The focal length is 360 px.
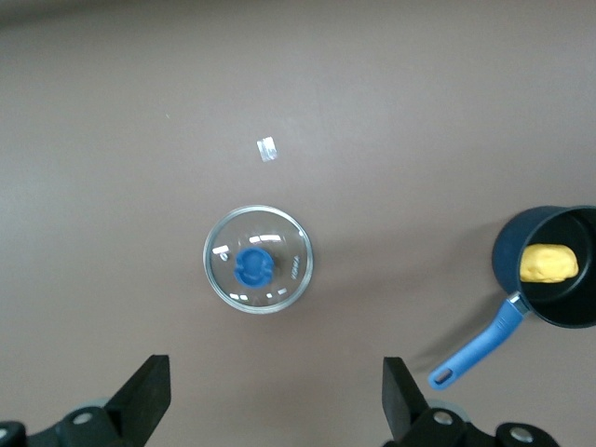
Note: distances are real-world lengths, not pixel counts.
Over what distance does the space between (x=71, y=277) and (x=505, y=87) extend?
73.7 centimetres

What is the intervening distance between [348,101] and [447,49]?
16.0 centimetres

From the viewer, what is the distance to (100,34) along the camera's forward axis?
531 mm

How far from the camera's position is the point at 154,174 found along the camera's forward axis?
557mm

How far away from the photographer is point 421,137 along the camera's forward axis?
0.541 m

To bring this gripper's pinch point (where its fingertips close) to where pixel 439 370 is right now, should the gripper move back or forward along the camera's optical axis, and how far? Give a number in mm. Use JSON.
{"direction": "forward", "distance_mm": 326}

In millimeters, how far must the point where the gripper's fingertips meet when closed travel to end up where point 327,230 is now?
406

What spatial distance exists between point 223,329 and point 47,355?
0.304 meters

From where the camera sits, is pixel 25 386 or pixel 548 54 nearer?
pixel 548 54

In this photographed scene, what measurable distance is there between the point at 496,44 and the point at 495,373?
1.686 ft

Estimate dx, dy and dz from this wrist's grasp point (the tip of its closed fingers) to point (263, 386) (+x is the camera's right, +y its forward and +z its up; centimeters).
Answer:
(-5.3, 43.6, -20.4)

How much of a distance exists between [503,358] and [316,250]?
0.355 metres

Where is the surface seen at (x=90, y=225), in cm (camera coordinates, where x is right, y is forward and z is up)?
(-33.4, 57.0, 0.3)

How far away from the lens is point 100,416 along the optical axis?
104 mm

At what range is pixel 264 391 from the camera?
0.602 meters

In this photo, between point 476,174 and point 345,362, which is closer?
point 476,174

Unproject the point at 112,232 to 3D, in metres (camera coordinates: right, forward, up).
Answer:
(-0.300, 0.570, -0.008)

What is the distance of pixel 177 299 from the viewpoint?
0.583m

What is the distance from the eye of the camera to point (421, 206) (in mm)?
555

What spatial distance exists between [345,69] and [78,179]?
0.443 meters

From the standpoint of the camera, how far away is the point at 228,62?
53.2 cm

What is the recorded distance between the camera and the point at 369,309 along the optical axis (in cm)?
57.9

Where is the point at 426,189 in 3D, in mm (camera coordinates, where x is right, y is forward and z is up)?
(191, 551, 58)

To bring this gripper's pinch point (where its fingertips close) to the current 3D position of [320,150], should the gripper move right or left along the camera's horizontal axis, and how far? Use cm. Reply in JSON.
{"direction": "right", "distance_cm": 4.0}

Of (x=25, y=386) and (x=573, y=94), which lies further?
(x=25, y=386)
